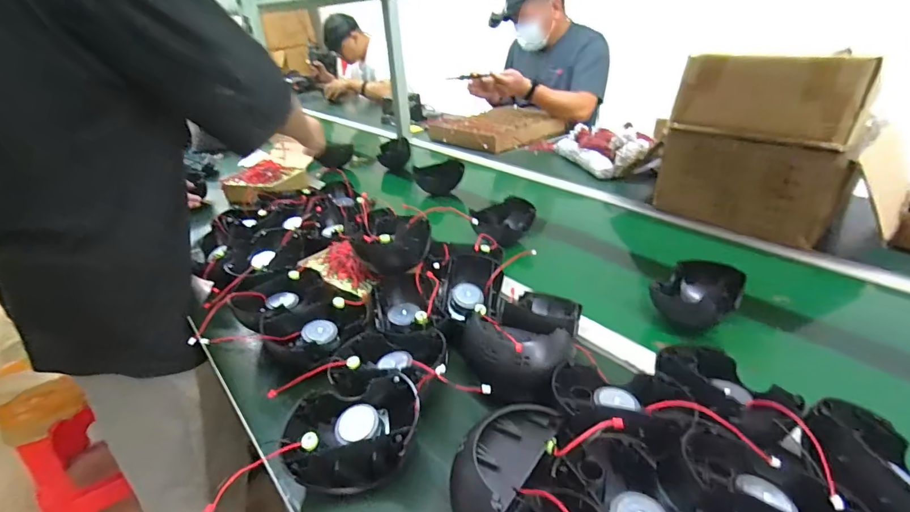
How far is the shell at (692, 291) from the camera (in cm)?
60.7
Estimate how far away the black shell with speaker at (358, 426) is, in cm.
44.0
